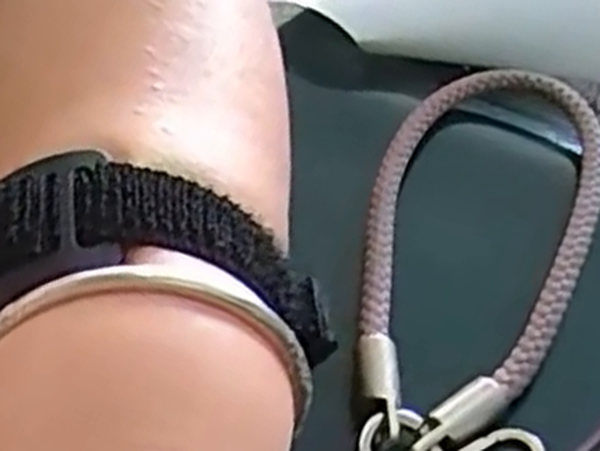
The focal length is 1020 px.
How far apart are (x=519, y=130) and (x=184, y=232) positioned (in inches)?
6.65

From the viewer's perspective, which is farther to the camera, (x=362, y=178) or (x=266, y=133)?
(x=362, y=178)

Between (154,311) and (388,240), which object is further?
(388,240)

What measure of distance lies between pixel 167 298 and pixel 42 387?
25 millimetres

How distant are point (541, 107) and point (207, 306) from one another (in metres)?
0.18

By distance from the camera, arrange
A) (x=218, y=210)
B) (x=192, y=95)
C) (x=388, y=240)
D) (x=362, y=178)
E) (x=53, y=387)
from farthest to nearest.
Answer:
(x=362, y=178) → (x=388, y=240) → (x=192, y=95) → (x=218, y=210) → (x=53, y=387)

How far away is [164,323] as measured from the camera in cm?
17.1

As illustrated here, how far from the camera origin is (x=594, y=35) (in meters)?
0.38

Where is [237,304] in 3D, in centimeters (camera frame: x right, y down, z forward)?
(-1.1, 1.4, 18.0)

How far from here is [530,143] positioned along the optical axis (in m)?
0.32

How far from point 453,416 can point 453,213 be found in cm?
7.6

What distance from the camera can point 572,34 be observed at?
0.38 meters

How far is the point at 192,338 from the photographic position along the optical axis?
6.73 inches

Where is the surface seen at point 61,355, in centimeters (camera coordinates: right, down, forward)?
(-3.9, 2.1, 16.8)

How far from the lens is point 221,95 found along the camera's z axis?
22.9cm

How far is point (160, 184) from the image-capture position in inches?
7.64

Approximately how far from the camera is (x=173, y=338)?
0.17 meters

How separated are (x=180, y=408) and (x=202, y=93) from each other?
0.09 m

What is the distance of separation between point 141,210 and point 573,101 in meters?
0.18

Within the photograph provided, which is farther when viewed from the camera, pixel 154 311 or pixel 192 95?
pixel 192 95

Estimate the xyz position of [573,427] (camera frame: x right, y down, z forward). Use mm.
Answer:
(61, 45, 236)

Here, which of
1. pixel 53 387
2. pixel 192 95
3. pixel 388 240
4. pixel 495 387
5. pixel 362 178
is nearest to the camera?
pixel 53 387

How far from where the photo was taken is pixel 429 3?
1.206 ft
